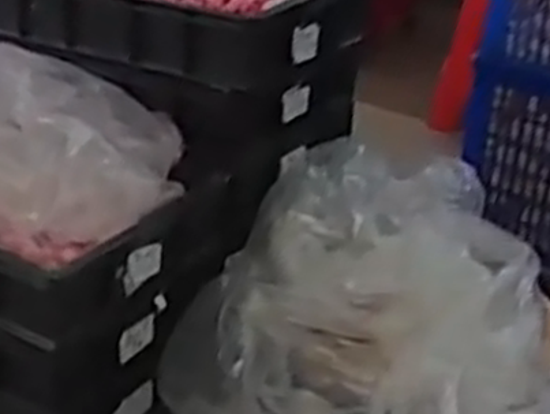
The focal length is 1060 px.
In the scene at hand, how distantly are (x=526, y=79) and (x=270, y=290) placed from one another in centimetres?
106.2

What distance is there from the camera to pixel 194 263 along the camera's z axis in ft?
5.367

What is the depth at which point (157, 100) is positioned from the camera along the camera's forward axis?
1.662m

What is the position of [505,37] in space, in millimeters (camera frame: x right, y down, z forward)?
(506, -373, 2392)

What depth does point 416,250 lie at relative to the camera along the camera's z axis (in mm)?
1618

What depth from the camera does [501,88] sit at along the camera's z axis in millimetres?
2407

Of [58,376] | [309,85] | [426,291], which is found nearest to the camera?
[58,376]

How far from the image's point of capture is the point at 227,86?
1626 mm

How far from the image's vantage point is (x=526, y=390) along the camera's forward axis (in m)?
1.513

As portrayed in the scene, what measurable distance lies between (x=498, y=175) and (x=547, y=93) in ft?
0.746

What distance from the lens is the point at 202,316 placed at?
150.8 cm

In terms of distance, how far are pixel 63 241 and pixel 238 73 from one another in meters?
0.392

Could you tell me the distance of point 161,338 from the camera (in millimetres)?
1564

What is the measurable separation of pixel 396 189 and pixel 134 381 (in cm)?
51.8

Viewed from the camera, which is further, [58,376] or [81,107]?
[81,107]

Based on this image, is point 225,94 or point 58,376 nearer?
point 58,376

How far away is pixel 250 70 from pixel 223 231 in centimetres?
25.6

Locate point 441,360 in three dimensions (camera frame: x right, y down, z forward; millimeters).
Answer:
(224, 207, 1460)

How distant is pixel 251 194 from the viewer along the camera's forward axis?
168.9 cm

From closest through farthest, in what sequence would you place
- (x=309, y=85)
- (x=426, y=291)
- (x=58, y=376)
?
(x=58, y=376), (x=426, y=291), (x=309, y=85)

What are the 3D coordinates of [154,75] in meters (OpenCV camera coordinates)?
(-0.189, -0.206, 1.665)

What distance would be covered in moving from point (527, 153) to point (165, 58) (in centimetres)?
107.0

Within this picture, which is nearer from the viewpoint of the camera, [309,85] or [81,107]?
[81,107]
